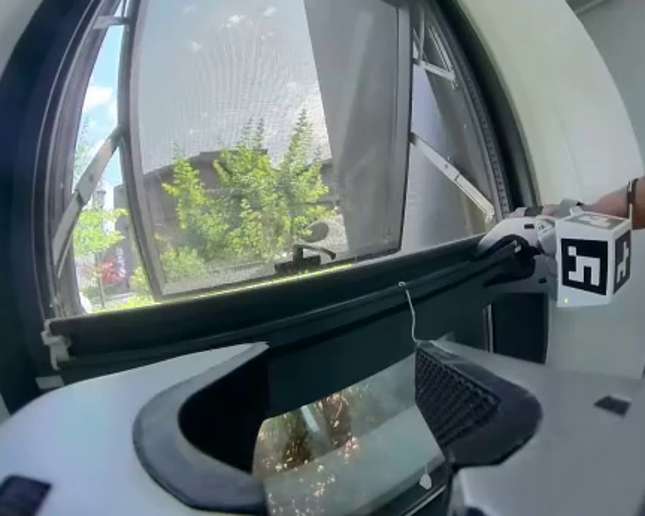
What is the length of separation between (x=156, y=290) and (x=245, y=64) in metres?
0.52

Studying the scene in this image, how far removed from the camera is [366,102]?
1.684ft

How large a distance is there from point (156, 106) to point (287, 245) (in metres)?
0.41

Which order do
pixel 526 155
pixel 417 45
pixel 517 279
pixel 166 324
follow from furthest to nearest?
1. pixel 417 45
2. pixel 526 155
3. pixel 517 279
4. pixel 166 324

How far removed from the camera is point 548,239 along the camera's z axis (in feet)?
0.54

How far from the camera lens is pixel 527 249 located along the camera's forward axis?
213 millimetres

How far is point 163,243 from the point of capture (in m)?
0.42

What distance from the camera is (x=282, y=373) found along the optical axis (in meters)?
0.20

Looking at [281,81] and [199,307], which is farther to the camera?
[281,81]

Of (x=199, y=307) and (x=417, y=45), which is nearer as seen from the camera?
(x=199, y=307)

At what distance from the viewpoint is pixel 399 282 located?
0.25 metres

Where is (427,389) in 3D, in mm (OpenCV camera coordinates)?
(51, 68, 99)

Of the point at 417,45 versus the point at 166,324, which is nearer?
the point at 166,324

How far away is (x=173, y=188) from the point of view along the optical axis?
0.40 meters

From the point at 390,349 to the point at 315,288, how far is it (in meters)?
0.12

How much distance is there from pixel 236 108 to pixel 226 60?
0.10 meters

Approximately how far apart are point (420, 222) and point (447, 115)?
31.6 centimetres

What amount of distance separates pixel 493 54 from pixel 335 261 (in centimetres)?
66.9

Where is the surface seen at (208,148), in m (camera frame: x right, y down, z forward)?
(-0.236, -0.217, 0.405)

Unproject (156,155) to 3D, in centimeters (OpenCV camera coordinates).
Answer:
(-32.6, -18.8, 36.2)

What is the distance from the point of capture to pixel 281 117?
444 mm

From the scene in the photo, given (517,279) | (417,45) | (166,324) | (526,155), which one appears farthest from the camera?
(417,45)

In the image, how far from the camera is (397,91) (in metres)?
0.52
